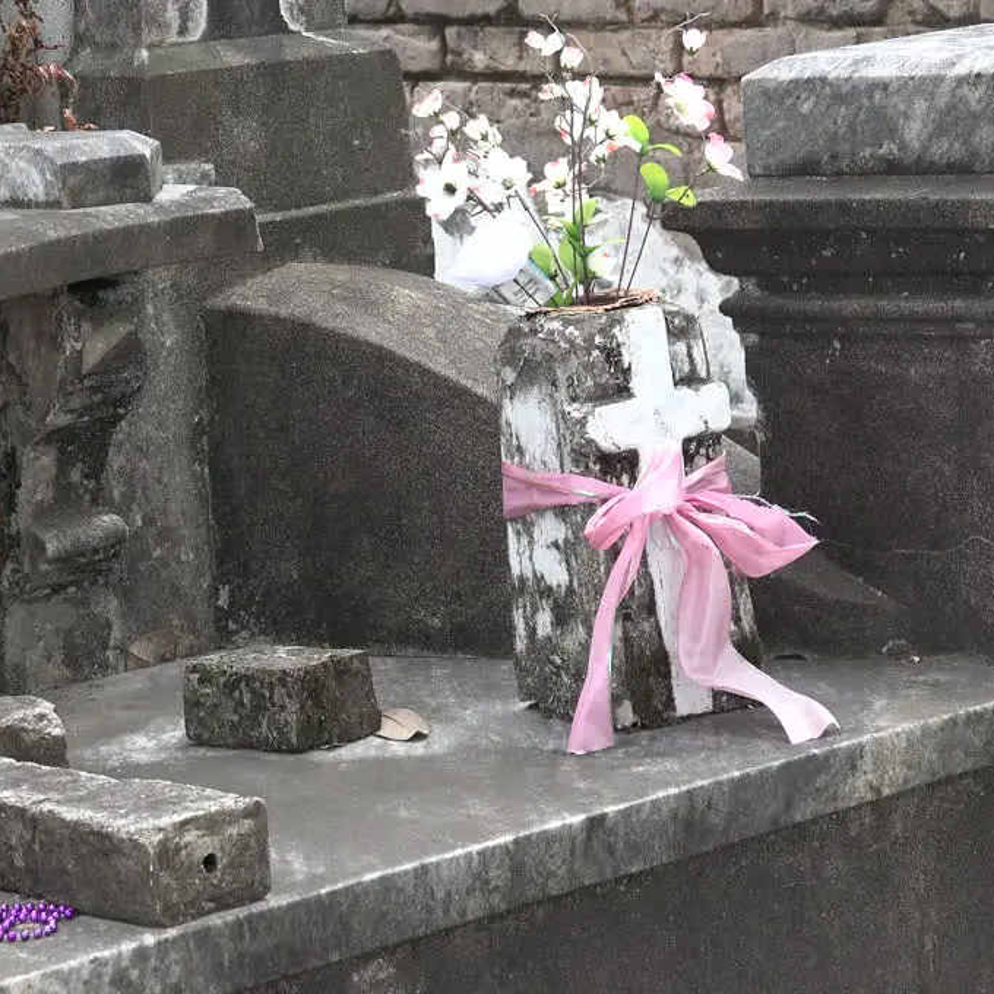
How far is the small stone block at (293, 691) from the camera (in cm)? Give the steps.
Edges: (182, 698), (377, 699)
Physical size ≈ 30.6 cm
Size in the image = √((377 − 182)² + (699 − 698)²) = 195 px
Focal length ≈ 2530 px
Distance = focal length × physical size ÷ size in the image = 2530 × 30.6 ÷ 195 = 397.0 cm
